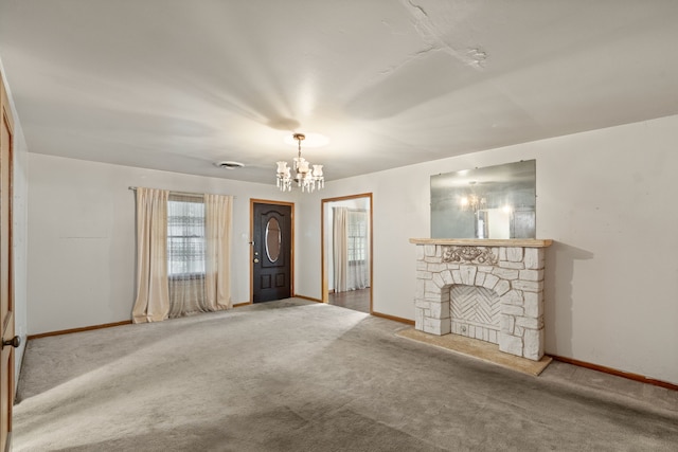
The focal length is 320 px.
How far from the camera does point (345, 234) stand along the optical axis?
7.94 metres

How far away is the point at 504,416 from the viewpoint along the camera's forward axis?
94.8 inches

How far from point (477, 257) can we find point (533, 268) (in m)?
0.65

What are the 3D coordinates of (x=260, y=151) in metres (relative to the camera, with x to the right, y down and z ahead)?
(-1.00, -0.94, 4.09)

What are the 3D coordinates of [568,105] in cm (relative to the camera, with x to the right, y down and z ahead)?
(190, -100, 268)

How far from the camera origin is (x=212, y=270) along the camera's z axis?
574cm

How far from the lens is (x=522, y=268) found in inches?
139

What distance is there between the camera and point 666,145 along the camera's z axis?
2.92 metres

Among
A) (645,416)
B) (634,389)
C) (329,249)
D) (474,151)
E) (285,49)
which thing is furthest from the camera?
(329,249)

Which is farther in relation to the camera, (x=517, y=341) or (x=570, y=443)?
(x=517, y=341)

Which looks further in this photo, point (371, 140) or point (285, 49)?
point (371, 140)

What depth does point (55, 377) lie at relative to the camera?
3.08 meters

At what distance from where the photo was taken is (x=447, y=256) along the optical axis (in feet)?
13.9

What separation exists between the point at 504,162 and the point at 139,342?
5.09 m

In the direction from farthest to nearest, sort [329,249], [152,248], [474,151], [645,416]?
[329,249]
[152,248]
[474,151]
[645,416]

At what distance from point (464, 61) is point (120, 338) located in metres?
4.97

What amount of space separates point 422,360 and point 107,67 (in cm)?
370

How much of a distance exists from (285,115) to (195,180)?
3.51 m

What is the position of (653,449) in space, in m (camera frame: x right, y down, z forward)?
(2.00, 1.42, 2.05)

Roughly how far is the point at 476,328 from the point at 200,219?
15.4ft

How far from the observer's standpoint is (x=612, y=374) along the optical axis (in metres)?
3.17

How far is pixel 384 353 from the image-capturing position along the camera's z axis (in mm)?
3699

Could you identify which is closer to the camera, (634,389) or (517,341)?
(634,389)
